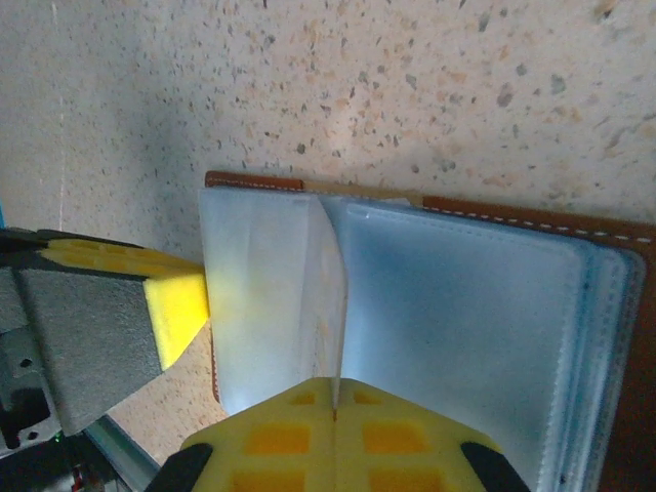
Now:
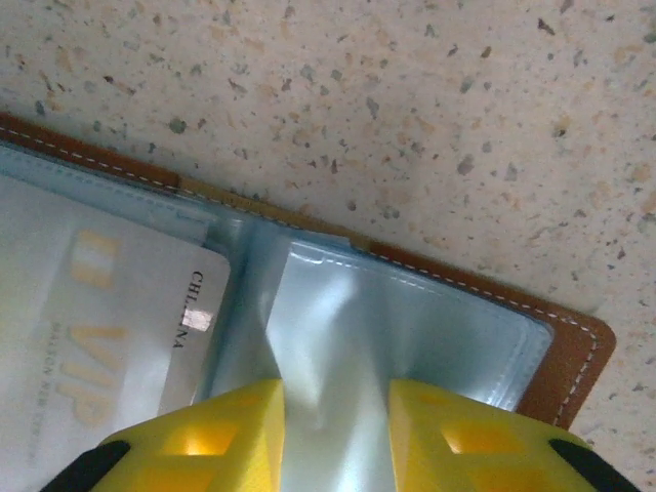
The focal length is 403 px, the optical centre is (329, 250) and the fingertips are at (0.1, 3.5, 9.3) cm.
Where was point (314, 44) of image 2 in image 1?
[362, 55]
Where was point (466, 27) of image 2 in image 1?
out of view
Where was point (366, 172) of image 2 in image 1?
[420, 137]
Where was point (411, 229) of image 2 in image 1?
[469, 175]
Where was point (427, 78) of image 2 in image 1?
[448, 35]
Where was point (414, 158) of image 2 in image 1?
[455, 109]
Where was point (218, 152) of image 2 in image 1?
[324, 158]
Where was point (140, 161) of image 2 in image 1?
[287, 179]
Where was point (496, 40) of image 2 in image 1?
out of view
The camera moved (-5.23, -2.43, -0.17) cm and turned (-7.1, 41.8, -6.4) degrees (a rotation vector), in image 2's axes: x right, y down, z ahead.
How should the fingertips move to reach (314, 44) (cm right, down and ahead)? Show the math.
Match in image 1: (362, 55)
Lens distortion: small
With the camera's turn undone = (362, 55) rotated by (7.1, -41.8, 6.4) degrees = (49, -82)
Disparity in x = 49 − 314 = -265 px
Pixels from centre = 49 − 329 = -280 px
Depth = (focal length × move right − pixels from centre × move ahead) ÷ disparity = (403 × (-5.23) − (-280) × (-0.17)) ÷ (-265) = (-2107.69 − 47.6) ÷ (-265) = -2155.29 ÷ (-265) = 8.1 cm
Right of the camera = (x − centre x) × depth ÷ focal length = (314 − 329) × 8.1 ÷ 403 = -0.3 cm
Down from the camera = (y − centre y) × depth ÷ focal length = (44 − 250) × 8.1 ÷ 403 = -4.1 cm
From the fingertips = (right, down, depth) − fingertips = (-0.3, -4.1, 8.1) − (0.1, 3.5, 9.3) = (-0.4, -7.6, -1.2) cm
Would closing now pinch that exact spot? no
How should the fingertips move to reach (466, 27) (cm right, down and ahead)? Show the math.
Match in image 1: out of view, so can't triangulate
Estimated depth ≈ 8.0 cm
Right of the camera = (x − centre x) × depth ÷ focal length = (466 − 329) × 8.0 ÷ 403 = 2.7 cm
Down from the camera = (y − centre y) × depth ÷ focal length = (27 − 250) × 8.0 ÷ 403 = -4.4 cm
From the fingertips = (right, down, depth) − fingertips = (2.7, -4.4, 8.0) − (0.1, 3.5, 9.3) = (2.6, -7.9, -1.3) cm
Would closing now pinch that exact spot? no
